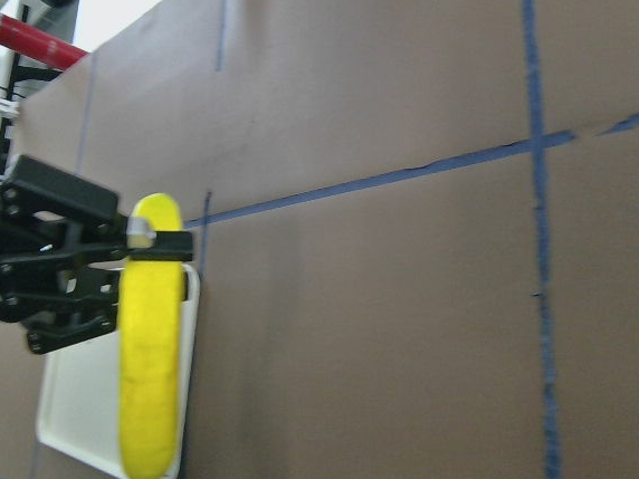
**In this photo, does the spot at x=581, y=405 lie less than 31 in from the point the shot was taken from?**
yes

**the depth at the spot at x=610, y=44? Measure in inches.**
~14.4 in

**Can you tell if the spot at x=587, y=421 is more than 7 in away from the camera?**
yes

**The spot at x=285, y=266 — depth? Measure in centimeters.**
~53.9 cm

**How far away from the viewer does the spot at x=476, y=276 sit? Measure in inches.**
~15.7 in

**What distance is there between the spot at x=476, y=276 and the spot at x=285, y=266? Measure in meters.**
~0.209 m

